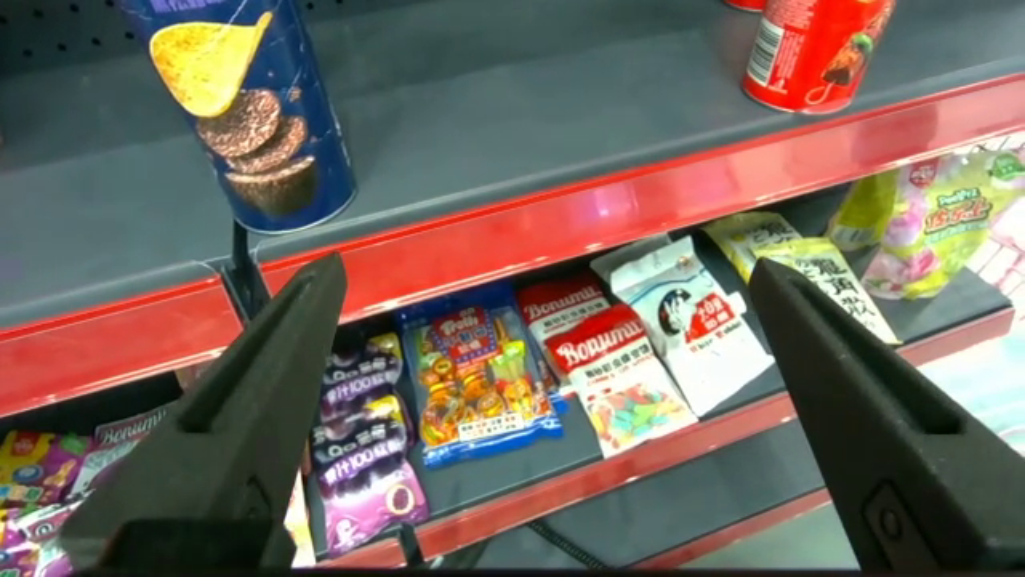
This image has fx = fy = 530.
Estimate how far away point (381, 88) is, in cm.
36.3
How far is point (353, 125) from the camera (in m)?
0.332
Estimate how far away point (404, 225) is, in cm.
26.6
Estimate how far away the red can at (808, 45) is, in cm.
28.8
